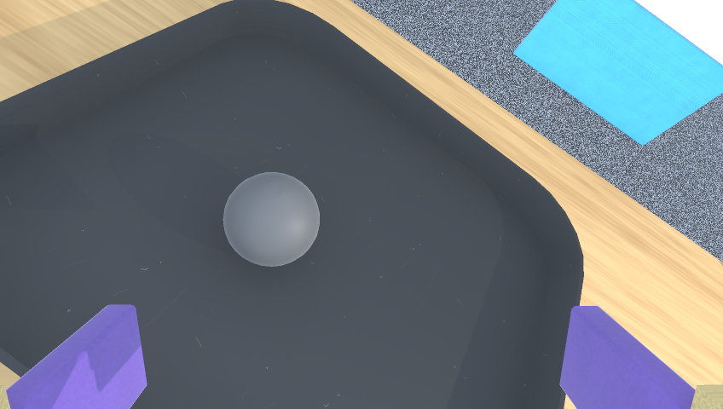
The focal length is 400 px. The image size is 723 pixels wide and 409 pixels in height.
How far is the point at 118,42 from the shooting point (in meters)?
0.215

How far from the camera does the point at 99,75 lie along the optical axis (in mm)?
177

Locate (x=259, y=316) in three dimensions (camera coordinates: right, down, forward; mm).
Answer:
(-43, 47, 168)

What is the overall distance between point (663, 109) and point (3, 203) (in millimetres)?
2532

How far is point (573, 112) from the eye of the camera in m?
2.070

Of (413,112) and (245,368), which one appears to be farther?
(413,112)

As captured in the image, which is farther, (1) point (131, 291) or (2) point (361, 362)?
(2) point (361, 362)

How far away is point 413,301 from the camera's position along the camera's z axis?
20.2cm

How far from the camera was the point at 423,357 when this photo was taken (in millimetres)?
188

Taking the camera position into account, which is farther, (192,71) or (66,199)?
(192,71)

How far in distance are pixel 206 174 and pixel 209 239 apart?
0.114 ft

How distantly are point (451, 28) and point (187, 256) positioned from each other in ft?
6.949

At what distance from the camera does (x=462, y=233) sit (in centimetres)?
23.9

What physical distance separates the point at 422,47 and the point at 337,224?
1.784 metres

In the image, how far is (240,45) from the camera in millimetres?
246

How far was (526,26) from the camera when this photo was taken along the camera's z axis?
7.850 ft

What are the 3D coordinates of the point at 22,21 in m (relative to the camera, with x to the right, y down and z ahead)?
(-0.167, -0.090, 0.199)
